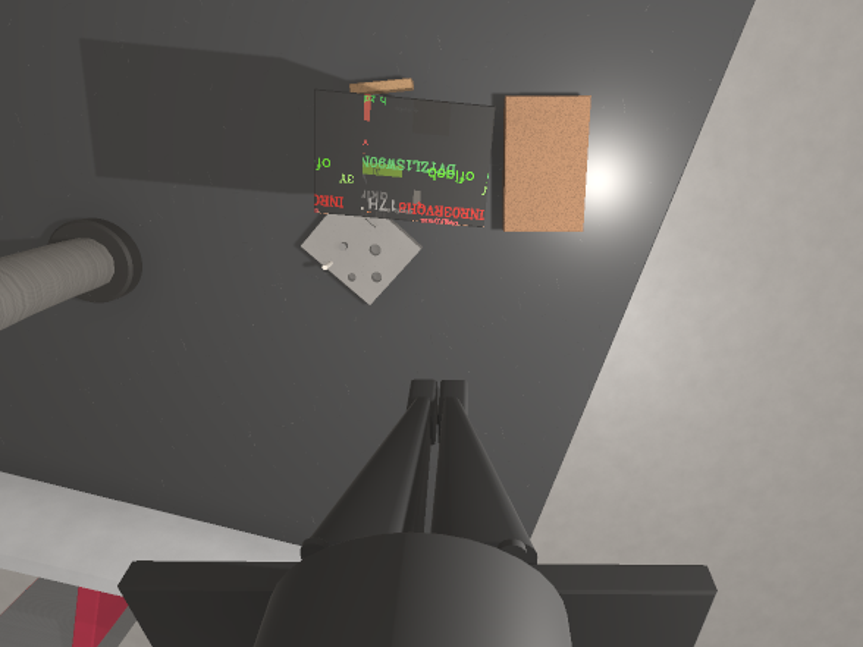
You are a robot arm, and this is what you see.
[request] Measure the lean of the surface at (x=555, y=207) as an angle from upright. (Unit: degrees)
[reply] 90
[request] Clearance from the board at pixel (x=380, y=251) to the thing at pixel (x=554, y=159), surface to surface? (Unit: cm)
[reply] 8.9
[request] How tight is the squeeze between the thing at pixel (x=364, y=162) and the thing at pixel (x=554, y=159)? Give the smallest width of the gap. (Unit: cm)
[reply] 2.0
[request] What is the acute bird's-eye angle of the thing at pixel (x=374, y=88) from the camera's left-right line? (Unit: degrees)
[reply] 6
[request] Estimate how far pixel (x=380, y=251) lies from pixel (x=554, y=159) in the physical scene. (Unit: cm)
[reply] 20.5
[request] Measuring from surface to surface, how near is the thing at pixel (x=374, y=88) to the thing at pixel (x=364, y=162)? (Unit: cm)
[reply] 2.2
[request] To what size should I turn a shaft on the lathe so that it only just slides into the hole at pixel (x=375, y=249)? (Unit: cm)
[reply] 1.2
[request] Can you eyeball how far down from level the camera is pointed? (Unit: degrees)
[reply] 72
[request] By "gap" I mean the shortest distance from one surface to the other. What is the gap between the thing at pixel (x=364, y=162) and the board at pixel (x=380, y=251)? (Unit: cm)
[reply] 1.4
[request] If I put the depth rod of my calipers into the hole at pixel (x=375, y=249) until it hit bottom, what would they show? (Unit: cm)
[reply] 1.0
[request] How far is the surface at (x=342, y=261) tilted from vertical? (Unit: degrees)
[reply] 90
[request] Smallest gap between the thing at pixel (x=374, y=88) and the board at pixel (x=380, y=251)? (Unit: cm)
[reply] 8.6
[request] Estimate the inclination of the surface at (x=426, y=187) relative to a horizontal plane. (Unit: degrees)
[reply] 0
